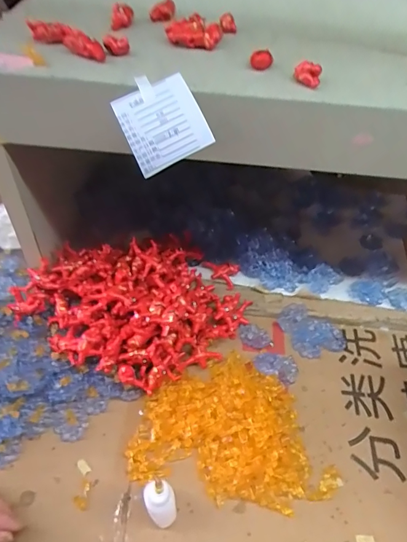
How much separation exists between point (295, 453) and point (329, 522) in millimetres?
62

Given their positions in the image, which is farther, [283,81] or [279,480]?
[279,480]

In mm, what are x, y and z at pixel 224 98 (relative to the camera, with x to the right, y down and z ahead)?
(15, -127, 306)

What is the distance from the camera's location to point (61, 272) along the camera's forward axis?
0.474 metres

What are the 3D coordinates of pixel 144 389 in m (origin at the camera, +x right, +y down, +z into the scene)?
(-0.061, 0.123, 0.429)

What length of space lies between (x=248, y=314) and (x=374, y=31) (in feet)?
1.070

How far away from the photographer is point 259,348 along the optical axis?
0.484 m

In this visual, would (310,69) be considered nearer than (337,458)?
Yes

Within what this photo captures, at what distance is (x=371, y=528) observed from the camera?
1.220 ft

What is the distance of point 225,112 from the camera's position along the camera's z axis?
0.313 metres

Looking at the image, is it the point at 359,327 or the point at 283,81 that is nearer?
the point at 283,81

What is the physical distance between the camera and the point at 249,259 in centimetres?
52.1

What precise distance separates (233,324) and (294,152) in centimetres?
22.5

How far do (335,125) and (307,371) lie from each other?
0.899ft

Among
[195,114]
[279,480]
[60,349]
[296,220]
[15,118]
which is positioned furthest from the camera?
[296,220]

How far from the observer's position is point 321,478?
394mm

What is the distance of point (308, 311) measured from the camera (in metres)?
0.506

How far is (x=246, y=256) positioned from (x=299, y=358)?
140mm

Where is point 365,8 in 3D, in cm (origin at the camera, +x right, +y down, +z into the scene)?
(16.9, -27.3, 43.2)

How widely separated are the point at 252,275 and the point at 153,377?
0.187 metres

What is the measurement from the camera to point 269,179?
671mm

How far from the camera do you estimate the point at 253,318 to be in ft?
1.668

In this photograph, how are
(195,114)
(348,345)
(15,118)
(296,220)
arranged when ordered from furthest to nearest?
(296,220)
(348,345)
(15,118)
(195,114)
